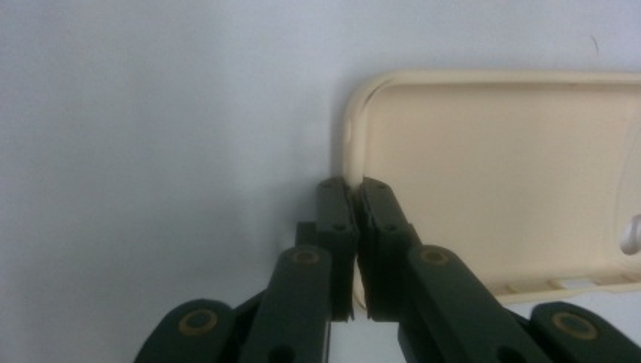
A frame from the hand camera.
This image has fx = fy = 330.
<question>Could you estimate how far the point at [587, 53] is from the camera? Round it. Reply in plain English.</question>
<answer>12 cm or so.</answer>
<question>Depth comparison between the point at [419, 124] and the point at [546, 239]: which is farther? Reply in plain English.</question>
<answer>The point at [546, 239] is more distant.</answer>
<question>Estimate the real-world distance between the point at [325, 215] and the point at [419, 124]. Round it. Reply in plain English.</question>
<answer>I get 5 cm.</answer>
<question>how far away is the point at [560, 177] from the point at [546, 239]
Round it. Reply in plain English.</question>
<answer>They're about 3 cm apart.</answer>
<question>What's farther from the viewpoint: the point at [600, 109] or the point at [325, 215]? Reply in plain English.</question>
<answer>The point at [600, 109] lies farther out.</answer>
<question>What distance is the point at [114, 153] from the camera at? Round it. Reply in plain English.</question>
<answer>Estimated at 9 cm.</answer>
